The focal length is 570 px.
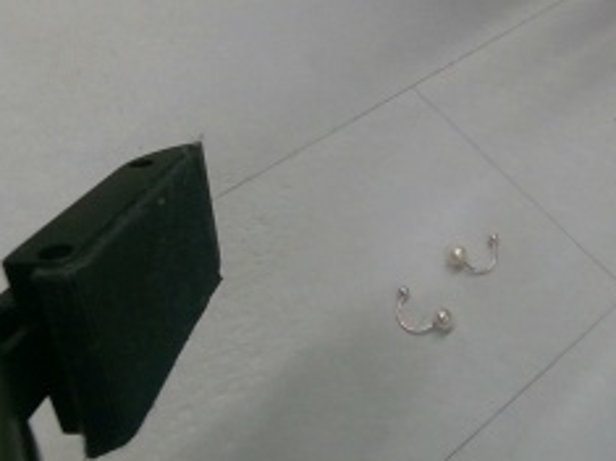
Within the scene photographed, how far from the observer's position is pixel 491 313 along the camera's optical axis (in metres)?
0.143

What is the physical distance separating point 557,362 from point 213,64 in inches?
5.56

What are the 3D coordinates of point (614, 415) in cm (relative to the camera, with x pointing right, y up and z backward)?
(7.4, -4.5, -12.7)

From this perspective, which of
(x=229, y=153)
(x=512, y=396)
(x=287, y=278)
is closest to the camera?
(x=512, y=396)

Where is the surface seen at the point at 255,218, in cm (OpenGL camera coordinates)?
(-1.4, 0.3, -16.4)

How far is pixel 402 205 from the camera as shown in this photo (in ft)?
0.530

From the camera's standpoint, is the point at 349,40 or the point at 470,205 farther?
the point at 349,40

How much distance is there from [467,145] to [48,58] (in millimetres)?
138

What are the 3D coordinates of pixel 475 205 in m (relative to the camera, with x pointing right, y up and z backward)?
(0.048, 0.007, -0.159)

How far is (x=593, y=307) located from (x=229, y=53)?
0.140 metres

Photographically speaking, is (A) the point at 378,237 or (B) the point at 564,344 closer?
(B) the point at 564,344

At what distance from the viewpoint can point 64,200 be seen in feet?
0.564

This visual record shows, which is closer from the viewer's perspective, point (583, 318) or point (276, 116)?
point (583, 318)

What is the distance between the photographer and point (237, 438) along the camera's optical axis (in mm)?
134

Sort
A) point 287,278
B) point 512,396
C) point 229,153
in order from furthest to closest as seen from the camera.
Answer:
1. point 229,153
2. point 287,278
3. point 512,396

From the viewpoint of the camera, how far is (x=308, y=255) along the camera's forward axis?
0.156 metres

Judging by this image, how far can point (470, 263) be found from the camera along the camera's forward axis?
15.1cm

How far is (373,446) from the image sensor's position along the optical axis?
0.130 m

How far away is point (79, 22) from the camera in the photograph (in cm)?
20.8

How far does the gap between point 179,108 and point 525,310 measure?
0.121m

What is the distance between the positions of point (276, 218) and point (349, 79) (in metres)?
0.056

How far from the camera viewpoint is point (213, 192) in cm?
16.9

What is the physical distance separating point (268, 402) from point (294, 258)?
0.038 metres
